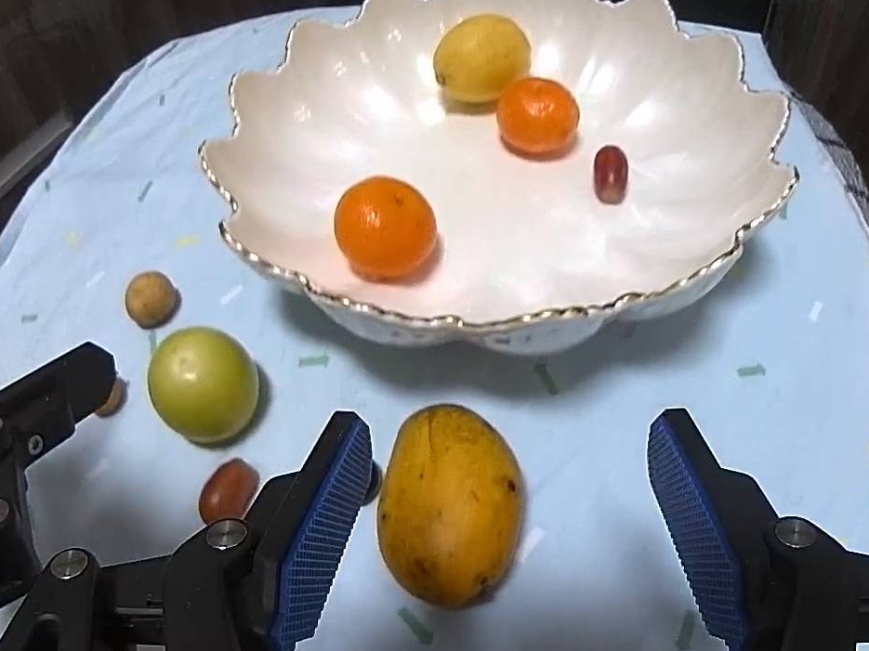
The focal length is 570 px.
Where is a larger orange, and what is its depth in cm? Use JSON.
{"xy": [385, 226], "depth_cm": 23.5}
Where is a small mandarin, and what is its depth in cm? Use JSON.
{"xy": [538, 117], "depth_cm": 29.2}
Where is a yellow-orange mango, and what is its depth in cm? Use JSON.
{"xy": [450, 504], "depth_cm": 16.7}
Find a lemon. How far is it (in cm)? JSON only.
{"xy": [482, 58], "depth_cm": 30.9}
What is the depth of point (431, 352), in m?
0.243
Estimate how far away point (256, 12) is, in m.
0.676
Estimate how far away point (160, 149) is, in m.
0.333
